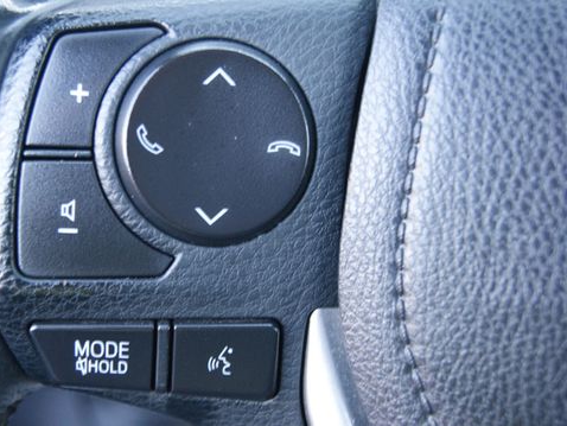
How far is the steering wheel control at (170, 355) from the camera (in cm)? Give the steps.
Edges: (41, 358), (280, 358)
True size ≈ 4.8 cm
Size in pixels = 280 − 41 = 239 px
Focal length ≈ 900 px
Depth = focal length × true size / size in pixels = 900 × 4.8 / 239 = 18.1 cm
